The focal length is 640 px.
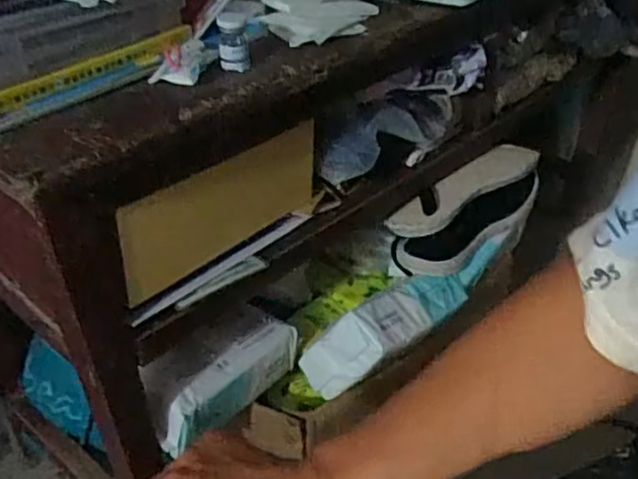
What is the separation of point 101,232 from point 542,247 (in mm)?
1025

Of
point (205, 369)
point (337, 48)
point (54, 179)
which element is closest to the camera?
point (54, 179)

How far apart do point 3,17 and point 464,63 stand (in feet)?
1.496

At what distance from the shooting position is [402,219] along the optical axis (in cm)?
70.0

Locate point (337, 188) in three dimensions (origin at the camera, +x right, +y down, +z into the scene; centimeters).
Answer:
(1.9, -5.1, 64.2)

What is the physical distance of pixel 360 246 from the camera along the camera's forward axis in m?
0.784

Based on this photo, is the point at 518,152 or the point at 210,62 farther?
the point at 518,152

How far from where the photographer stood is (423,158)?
722 millimetres

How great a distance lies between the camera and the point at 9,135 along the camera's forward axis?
39.2 centimetres

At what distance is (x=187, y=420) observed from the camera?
0.563m

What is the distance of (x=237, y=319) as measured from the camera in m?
0.659

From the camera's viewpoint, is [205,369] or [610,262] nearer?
[610,262]

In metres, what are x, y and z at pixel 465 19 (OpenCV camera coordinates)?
(0.143, -0.215, 0.623)

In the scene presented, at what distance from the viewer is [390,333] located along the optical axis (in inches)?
24.49

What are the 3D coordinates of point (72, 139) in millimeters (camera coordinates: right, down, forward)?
(-151, -61, 394)

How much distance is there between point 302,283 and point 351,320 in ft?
0.514

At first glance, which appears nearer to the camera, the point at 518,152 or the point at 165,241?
the point at 165,241

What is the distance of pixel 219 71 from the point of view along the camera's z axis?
468 millimetres

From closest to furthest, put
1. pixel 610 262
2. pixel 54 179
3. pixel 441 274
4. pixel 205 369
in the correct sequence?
pixel 610 262 < pixel 54 179 < pixel 205 369 < pixel 441 274

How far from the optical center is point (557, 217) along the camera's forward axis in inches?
49.63

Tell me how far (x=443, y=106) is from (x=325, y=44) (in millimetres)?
253

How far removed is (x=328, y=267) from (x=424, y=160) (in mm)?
173

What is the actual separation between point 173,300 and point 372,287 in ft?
1.048
